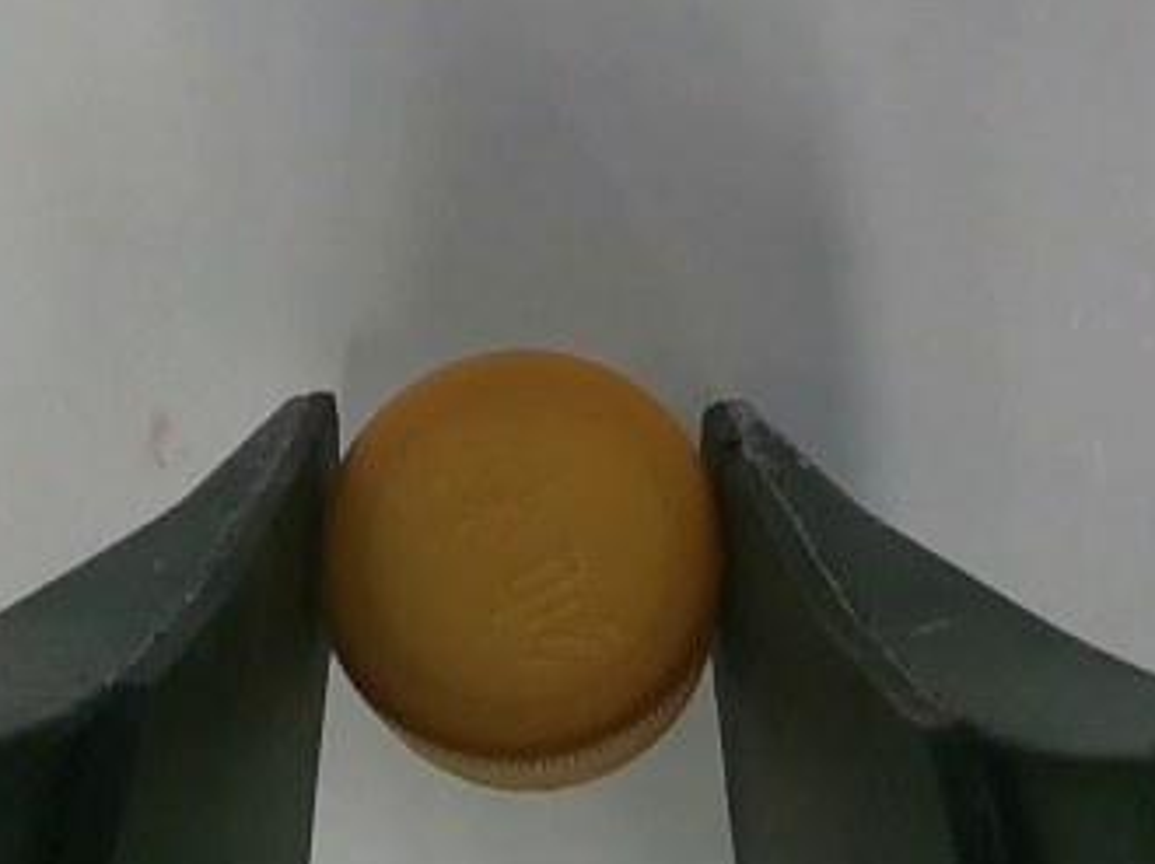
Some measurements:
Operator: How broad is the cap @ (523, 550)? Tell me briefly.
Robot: Roughly 3.6 centimeters.
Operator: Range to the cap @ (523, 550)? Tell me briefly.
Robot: 12.4 centimeters, roughly.
